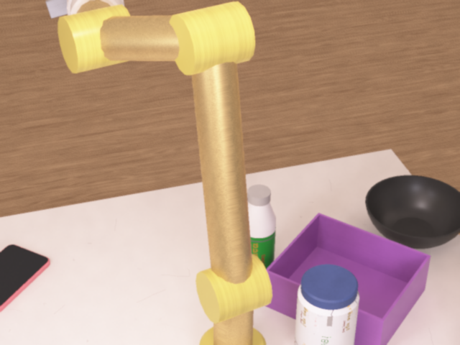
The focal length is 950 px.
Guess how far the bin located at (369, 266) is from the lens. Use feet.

About 4.3 ft.

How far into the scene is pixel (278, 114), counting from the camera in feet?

About 10.7 ft.

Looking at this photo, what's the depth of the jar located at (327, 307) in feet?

About 3.6 ft.

